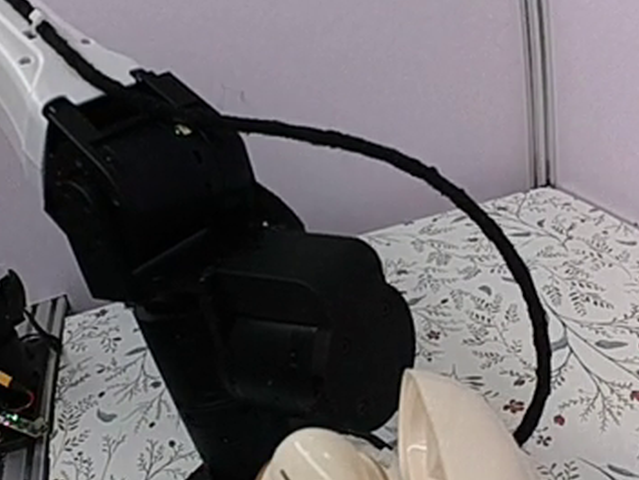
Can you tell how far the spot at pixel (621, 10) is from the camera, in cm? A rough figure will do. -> 68 cm
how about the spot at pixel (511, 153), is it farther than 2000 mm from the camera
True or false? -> false
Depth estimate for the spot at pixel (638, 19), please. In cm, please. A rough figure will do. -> 66 cm
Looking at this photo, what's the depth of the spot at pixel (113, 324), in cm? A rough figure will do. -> 70 cm
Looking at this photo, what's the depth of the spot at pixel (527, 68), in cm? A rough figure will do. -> 88 cm
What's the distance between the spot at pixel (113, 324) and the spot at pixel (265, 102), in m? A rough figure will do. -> 0.34 m
